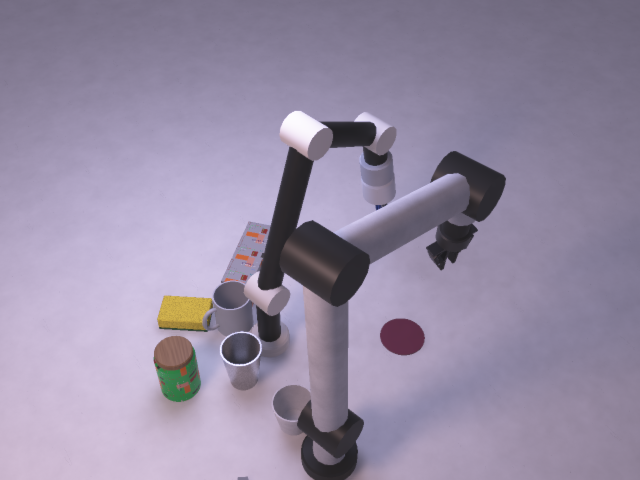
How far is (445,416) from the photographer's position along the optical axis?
4.923 feet

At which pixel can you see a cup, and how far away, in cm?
[240,354], 154.9 cm

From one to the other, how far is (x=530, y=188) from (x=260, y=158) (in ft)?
2.513

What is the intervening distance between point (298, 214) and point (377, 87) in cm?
107.4

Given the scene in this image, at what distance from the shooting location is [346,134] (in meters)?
1.381

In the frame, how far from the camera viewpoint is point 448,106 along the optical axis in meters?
2.269

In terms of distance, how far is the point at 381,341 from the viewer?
163.0 cm

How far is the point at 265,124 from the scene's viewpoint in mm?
2193

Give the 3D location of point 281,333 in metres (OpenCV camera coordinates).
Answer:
(-0.086, 0.208, 1.602)

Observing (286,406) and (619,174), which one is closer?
(286,406)

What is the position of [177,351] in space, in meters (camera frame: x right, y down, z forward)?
(-0.287, 0.224, 1.450)

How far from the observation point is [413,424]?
1.487m

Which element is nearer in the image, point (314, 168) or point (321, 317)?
point (321, 317)

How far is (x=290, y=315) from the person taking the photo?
5.517 feet

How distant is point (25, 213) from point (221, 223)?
52.3cm

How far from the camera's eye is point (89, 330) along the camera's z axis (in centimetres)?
164.5

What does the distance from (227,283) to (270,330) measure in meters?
0.156

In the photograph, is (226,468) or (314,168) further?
(314,168)
